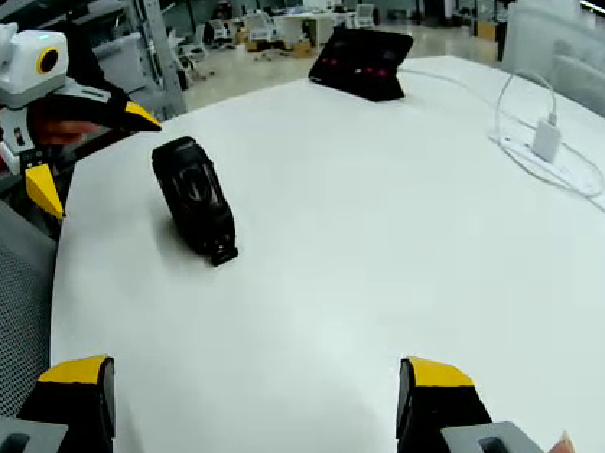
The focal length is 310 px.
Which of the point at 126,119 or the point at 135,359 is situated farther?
the point at 126,119

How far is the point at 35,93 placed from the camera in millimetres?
176

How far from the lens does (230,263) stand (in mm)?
240

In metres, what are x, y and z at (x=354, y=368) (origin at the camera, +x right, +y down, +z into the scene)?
(0.034, 0.086, 0.171)

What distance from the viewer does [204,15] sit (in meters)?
4.61

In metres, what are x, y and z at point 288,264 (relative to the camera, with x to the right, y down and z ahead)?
(-0.011, 0.030, 0.236)

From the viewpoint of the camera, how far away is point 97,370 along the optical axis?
8.4 centimetres

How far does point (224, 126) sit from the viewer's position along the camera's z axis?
1.472 ft

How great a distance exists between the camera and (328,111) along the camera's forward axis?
1.457ft

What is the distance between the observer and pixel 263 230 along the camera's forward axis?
265 millimetres

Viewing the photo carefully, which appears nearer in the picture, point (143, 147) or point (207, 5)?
point (143, 147)

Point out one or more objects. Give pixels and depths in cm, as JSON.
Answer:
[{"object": "tape measure", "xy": [195, 195], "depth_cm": 22.7}]

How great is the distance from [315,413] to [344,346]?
47 mm

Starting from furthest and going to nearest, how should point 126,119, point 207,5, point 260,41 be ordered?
point 207,5 → point 260,41 → point 126,119

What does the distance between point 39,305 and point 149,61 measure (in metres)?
1.25

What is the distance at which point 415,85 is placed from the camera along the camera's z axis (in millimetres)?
533

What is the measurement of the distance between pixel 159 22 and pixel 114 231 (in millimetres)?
877

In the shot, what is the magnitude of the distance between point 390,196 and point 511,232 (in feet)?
0.42
